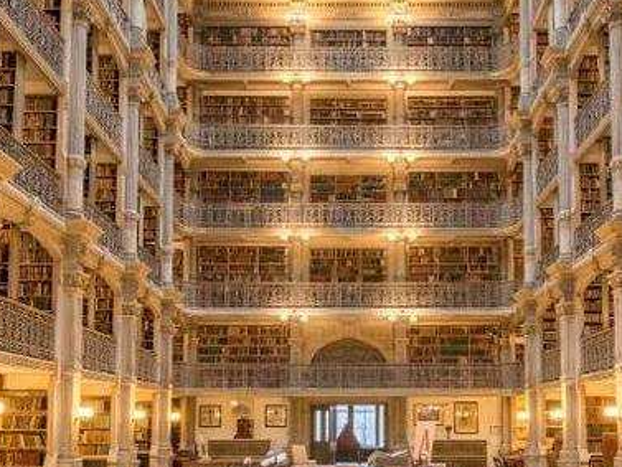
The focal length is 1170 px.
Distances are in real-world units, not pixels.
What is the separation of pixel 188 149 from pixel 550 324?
950 centimetres

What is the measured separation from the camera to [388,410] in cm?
2848

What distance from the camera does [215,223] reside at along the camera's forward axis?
2866 centimetres

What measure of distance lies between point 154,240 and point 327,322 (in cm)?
564

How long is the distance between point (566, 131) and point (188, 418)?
39.6ft

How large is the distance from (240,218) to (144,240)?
4.08 meters

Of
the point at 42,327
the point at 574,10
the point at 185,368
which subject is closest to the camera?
the point at 42,327

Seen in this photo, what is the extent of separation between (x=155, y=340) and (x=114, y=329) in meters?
4.08

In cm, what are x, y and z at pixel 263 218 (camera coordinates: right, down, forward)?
(-116, -36, 2852)

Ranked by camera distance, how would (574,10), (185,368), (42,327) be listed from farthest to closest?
(185,368) → (574,10) → (42,327)

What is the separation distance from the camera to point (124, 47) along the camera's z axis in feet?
69.0

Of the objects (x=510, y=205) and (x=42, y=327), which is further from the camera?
(x=510, y=205)

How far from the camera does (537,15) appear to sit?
24.7 metres

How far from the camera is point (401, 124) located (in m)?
29.1

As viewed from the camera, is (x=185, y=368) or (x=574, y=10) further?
(x=185, y=368)

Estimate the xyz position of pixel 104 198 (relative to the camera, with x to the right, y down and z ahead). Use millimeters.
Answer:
(-3740, -631, 21381)

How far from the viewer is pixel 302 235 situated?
28431 mm

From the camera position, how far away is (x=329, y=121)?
29734 millimetres

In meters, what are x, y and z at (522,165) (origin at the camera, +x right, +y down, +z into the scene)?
(4.96, -1.59, 27.37)

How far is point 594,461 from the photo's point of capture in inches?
794

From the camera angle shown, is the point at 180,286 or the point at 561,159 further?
the point at 180,286

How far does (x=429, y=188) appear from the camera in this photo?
29454 mm

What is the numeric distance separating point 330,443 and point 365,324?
3012mm
